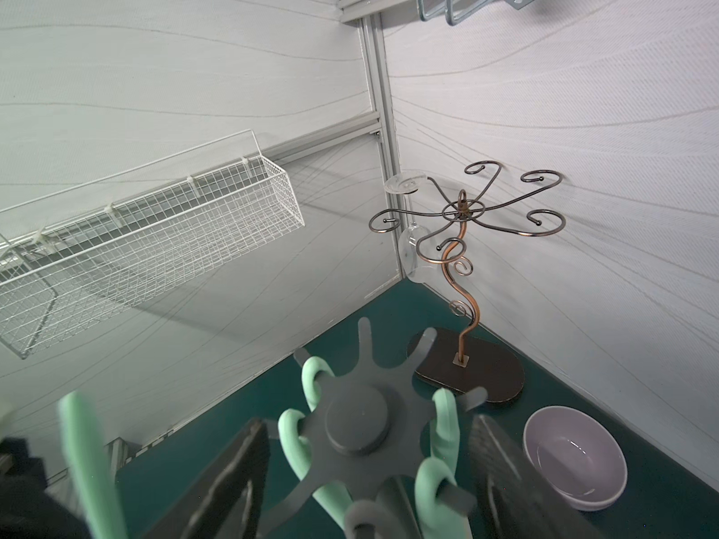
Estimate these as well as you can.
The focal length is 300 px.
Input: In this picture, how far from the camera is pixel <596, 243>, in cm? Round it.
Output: 39 centimetres
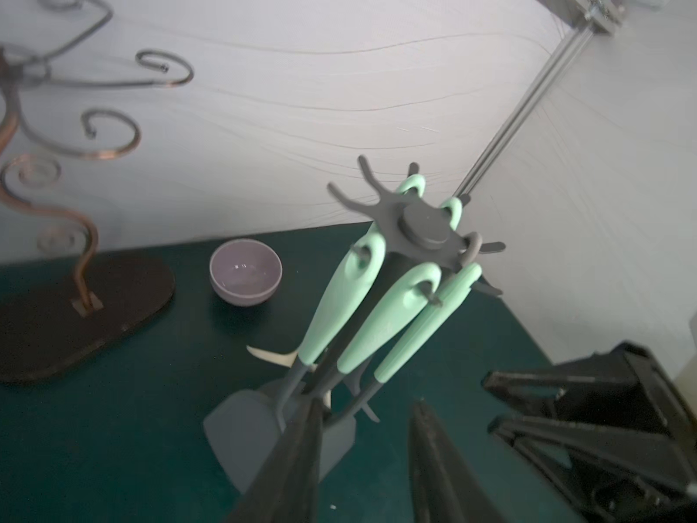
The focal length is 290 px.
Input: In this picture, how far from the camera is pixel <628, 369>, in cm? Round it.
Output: 17 centimetres
